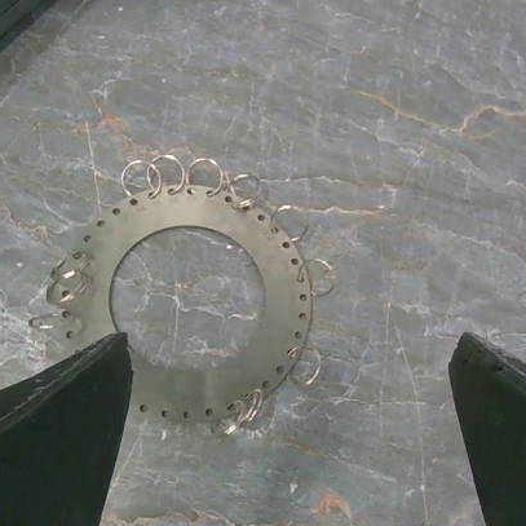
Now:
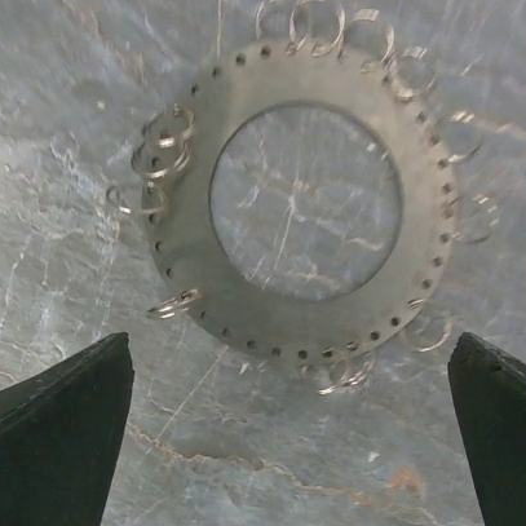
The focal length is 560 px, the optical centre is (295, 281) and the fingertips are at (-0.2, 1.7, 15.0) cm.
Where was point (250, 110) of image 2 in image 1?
[130, 242]
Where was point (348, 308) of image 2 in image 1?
[239, 367]
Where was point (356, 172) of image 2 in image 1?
[221, 267]
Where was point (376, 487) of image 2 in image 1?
[304, 515]
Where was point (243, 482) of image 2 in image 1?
out of view
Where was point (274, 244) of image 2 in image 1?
[169, 333]
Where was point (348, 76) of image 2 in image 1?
[198, 203]
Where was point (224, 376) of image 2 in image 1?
[149, 445]
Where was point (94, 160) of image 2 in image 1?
[20, 304]
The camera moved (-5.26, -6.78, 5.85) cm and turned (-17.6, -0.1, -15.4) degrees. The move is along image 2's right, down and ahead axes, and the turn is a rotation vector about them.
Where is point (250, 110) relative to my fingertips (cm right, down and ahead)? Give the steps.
In image 1: (130, 242)
Lens distortion: small
Corrected for the turn = (130, 242) rotated by (17.6, 0.1, 15.4) degrees = (159, 14)
Shift in y = 14 − 110 = -96 px
Pixels from centre = 14 − 281 = -267 px
Depth = (focal length × move down − pixels from centre × move ahead) / shift = (560 × (-6.78) − (-267) × 5.85) / (-96) = (-3796.8 − (-1561.95)) / (-96) = -2234.85 / (-96) = 23.3 cm
Right of the camera = (x − centre x) × depth / focal length = (250 − 295) × 23.3 / 560 = -1.9 cm
Down from the camera = (y − centre y) × depth / focal length = (110 − 281) × 23.3 / 560 = -7.1 cm
Offset = (right, down, depth) − fingertips = (-1.9, -7.1, 23.3) − (-0.2, 1.7, 15.0) = (-1.7, -8.8, 8.3) cm
Between the fingers? no
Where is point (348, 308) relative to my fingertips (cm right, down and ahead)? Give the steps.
In image 1: (239, 367)
Lens distortion: small
Corrected for the turn = (239, 367) rotated by (17.6, 0.1, 15.4) degrees = (242, 178)
Shift in y = 178 − 308 = -130 px
Pixels from centre = 178 − 281 = -103 px
Depth = (focal length × move down − pixels from centre × move ahead) / shift = (560 × (-6.78) − (-103) × 5.85) / (-130) = (-3796.8 − (-602.55)) / (-130) = -3194.25 / (-130) = 24.6 cm
Right of the camera = (x − centre x) × depth / focal length = (348 − 295) × 24.6 / 560 = 2.3 cm
Down from the camera = (y − centre y) × depth / focal length = (308 − 281) × 24.6 / 560 = 1.2 cm
Offset = (right, down, depth) − fingertips = (2.3, 1.2, 24.6) − (-0.2, 1.7, 15.0) = (2.5, -0.5, 9.6) cm
Between the fingers? no
